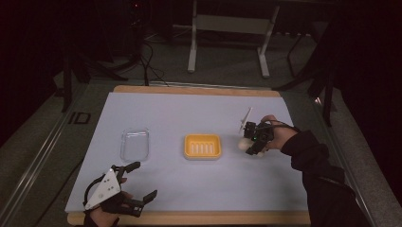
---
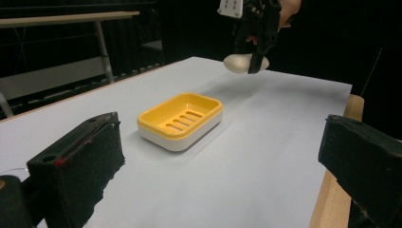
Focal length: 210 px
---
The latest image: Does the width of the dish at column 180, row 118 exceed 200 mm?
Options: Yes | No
No
